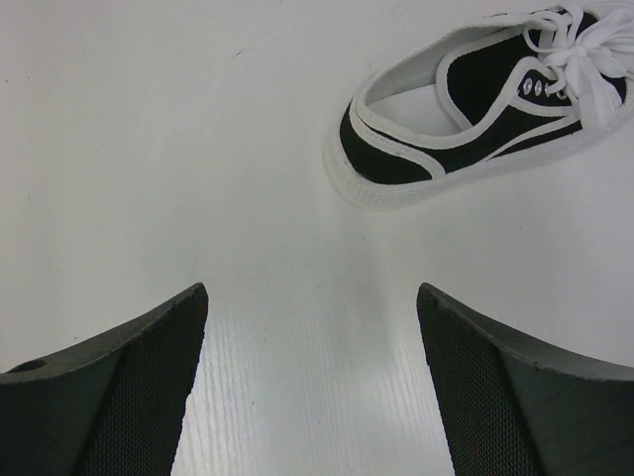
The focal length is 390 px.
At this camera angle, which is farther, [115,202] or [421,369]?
[115,202]

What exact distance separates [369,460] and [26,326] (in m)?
0.267

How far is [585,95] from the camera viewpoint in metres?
0.229

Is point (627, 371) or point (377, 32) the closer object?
point (627, 371)

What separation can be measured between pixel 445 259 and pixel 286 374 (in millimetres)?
138

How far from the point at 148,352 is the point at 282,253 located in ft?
0.623

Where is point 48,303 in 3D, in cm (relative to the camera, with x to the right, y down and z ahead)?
(-20.2, 4.9, 28.9)

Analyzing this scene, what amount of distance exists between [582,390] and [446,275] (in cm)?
22.5

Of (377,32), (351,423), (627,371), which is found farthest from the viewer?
(377,32)

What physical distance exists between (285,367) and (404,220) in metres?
0.135

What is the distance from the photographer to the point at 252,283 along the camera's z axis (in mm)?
282

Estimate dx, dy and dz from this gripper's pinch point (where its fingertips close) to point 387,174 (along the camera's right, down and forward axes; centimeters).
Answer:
(4.6, -6.0, 8.8)

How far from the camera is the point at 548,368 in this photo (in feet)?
0.225

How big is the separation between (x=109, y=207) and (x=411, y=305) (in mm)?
241

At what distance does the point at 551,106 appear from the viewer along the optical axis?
0.240 meters

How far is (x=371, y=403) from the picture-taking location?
0.262 metres

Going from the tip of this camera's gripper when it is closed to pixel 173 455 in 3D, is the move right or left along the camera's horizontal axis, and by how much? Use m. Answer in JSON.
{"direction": "left", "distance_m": 0.040}

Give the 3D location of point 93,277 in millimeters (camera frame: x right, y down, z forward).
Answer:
(-168, 29, 290)

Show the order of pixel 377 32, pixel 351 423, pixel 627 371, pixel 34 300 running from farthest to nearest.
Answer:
1. pixel 377 32
2. pixel 34 300
3. pixel 351 423
4. pixel 627 371

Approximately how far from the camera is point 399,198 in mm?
264

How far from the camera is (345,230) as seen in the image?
28.6cm

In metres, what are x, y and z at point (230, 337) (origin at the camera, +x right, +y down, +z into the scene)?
(-0.061, 0.070, 0.276)

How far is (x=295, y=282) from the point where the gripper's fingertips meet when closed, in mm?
132

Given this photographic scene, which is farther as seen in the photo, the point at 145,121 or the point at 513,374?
the point at 145,121

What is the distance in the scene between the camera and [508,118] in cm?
22.2

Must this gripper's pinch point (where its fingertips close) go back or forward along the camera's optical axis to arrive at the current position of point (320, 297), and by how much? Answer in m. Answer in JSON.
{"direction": "forward", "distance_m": 0.128}

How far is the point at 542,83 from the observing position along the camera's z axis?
0.756 feet
